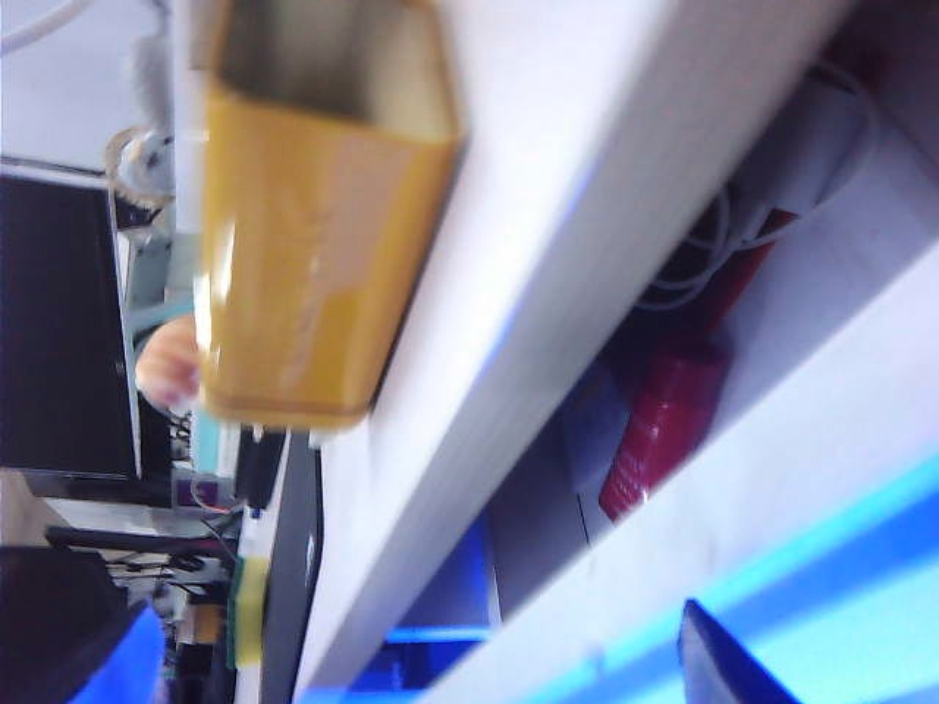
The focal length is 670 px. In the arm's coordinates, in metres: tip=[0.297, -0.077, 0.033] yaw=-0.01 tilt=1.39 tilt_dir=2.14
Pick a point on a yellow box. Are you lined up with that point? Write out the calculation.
Yellow box: at (333, 123)
Going straight down, the gripper lands at: (537, 613)
Offset right in the picture ≈ -0.015 m
Offset up in the picture ≈ 0.096 m
Picture right, in the arm's axes = (cos(yaw), sin(yaw)) = (cos(-0.01), sin(-0.01)) = (1.000, -0.010)
Picture up, in the arm's axes = (-sin(yaw), cos(yaw)) = (0.010, 1.000)
Move = offset right × picture right + offset up × picture up = -0.015 × (1.000, -0.010) + 0.096 × (0.010, 1.000) = (-0.014, 0.096) m
New position = tip + move = (0.297, -0.077) + (-0.014, 0.096) = (0.283, 0.019) m
Distance to move = √((-0.014)² + 0.096²) = 0.097 m
Lined up (within 0.02 m)? 0.097 ≥ 0.02, so no
